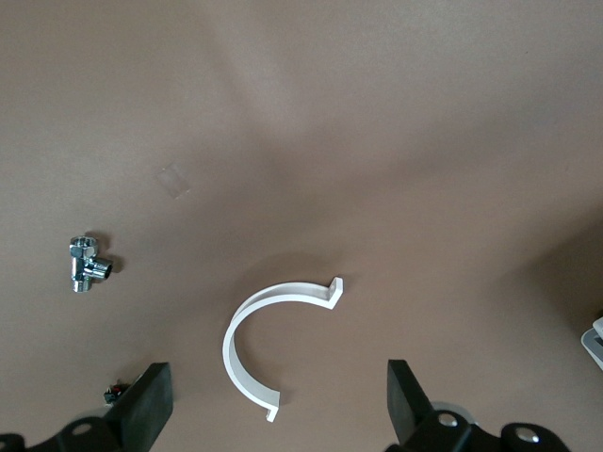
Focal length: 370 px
For this image, determine the depth of the small chrome fitting near <88, 263>. A rough figure will do. 0.38 m
For this image, determine the depth of the white C-shaped clip near <232, 354>. A rough figure will do. 0.42 m
For this image, determine the depth of the spot at <127, 69>. A rough figure will do. 0.32 m
For this image, determine the depth of the spot at <424, 242>. A rough figure will do. 0.37 m
For this image, determine the depth of the spot at <423, 102>. A rough figure will do. 0.32 m
